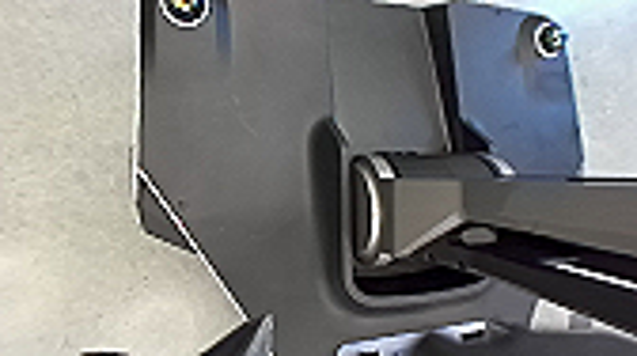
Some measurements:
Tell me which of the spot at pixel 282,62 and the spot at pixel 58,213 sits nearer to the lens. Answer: the spot at pixel 282,62
